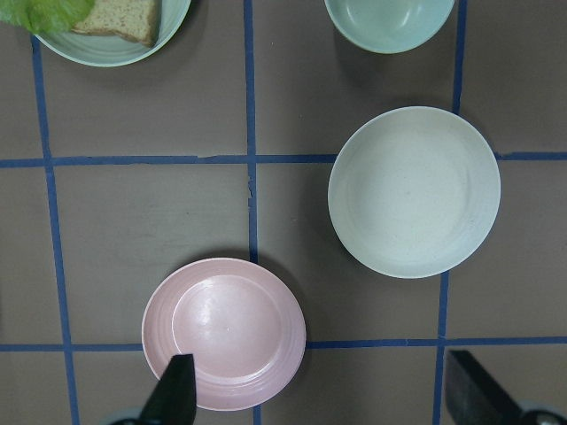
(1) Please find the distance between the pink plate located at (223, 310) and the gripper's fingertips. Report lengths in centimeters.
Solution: About 39.0 cm
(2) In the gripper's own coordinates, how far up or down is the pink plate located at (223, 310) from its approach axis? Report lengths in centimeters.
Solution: Down: 10.7 cm
